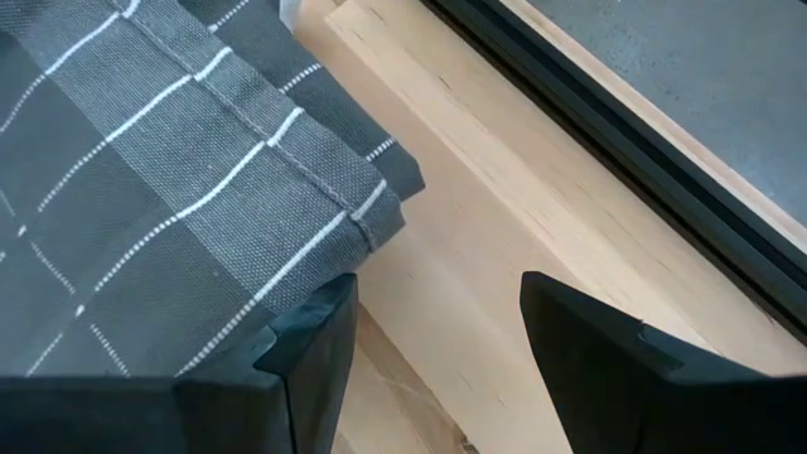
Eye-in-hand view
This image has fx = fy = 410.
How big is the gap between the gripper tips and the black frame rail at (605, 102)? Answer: approx 152 millimetres
